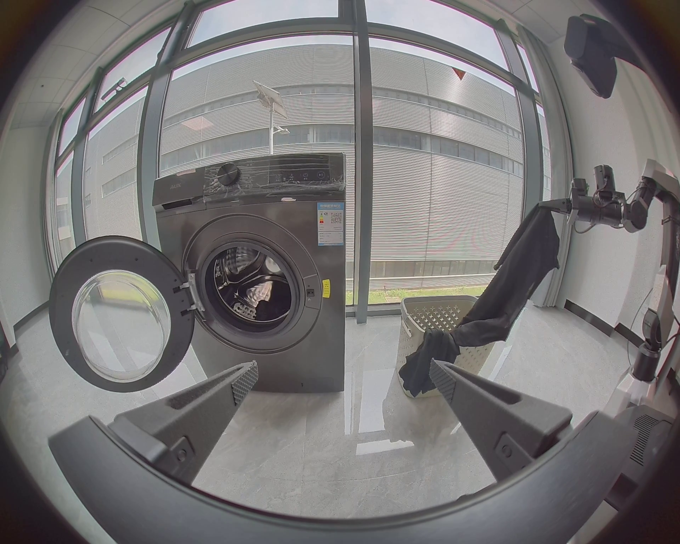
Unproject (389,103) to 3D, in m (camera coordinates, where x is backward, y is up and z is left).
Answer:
(-0.814, 0.958, -0.291)

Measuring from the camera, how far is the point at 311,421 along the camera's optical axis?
543 millimetres

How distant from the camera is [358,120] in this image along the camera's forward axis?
0.824 metres

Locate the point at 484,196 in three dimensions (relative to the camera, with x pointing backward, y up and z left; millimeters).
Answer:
(-1047, 527, -1034)

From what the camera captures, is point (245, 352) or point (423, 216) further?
point (423, 216)

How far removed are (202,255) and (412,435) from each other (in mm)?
888

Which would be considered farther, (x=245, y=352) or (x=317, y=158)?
(x=245, y=352)

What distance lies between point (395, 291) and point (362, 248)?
445mm

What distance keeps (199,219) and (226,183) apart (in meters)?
0.134

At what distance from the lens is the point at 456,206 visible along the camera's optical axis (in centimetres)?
106.4

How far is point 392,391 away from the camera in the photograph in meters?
0.667

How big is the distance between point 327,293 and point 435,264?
98.7 cm

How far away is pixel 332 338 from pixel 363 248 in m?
0.576

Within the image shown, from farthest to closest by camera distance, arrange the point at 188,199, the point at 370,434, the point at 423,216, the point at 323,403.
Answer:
the point at 423,216
the point at 323,403
the point at 370,434
the point at 188,199

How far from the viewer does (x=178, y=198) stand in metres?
0.392

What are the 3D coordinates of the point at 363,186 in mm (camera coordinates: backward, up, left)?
(-907, 435, -127)

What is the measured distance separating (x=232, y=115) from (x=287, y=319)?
1.279m

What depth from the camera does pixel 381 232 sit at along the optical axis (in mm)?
1094

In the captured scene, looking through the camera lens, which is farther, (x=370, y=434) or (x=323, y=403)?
(x=323, y=403)

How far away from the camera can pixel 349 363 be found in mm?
837

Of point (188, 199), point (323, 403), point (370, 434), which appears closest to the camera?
point (188, 199)

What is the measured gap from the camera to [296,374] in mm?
612

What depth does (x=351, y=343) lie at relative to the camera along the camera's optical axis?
0.978 meters
